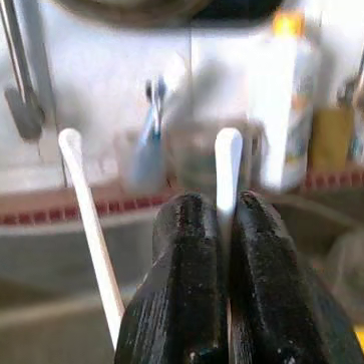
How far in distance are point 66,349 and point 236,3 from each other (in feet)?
1.623

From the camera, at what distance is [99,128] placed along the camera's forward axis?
572mm

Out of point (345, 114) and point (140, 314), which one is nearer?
point (140, 314)

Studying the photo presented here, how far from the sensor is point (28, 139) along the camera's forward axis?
19.13 inches

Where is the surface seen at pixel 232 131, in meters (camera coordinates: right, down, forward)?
(0.011, -0.011, 0.090)

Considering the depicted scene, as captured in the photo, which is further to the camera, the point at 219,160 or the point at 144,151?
the point at 144,151

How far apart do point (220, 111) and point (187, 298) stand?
21.92 inches

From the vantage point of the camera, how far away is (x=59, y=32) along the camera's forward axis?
506 mm

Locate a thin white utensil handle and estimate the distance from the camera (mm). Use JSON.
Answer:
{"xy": [227, 169], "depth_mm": 90}

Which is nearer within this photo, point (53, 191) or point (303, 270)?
point (303, 270)

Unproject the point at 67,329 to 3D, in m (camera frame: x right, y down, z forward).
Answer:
(-0.159, 0.204, 0.556)

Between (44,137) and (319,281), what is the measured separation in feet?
1.778

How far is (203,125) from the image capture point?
22.34 inches

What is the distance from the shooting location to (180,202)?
9.2cm

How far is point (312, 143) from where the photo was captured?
24.59 inches

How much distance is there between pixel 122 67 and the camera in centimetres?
54.3

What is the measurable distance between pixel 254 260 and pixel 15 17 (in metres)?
0.490

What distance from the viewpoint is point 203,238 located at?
0.075m
